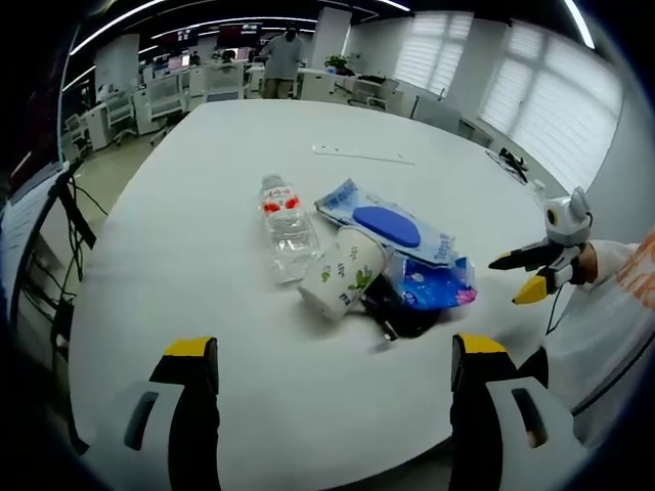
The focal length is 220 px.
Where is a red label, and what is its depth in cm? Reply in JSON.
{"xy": [280, 205], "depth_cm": 25.5}
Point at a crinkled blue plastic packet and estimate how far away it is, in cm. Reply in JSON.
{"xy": [432, 282], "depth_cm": 26.1}
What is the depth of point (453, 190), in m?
0.519
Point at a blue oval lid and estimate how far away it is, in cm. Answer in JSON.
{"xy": [387, 228], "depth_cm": 30.8}
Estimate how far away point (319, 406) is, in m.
0.168
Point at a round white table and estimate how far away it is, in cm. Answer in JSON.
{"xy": [205, 307], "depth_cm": 20.8}
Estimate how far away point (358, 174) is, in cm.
45.2
